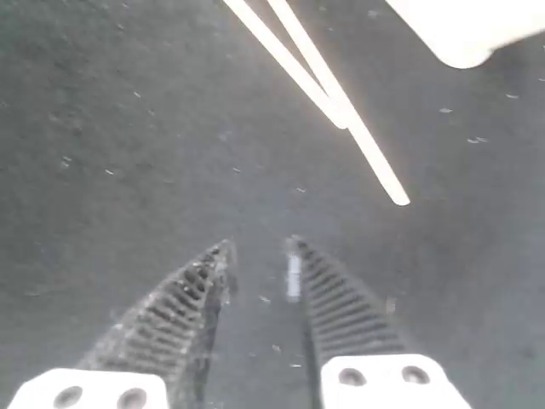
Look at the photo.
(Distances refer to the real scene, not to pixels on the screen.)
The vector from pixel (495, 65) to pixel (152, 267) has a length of 0.201 meters.
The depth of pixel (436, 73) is 0.197 meters.
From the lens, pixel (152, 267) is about 0.173 meters away.
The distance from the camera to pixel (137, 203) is 0.170 meters.
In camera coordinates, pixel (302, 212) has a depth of 0.185 meters.
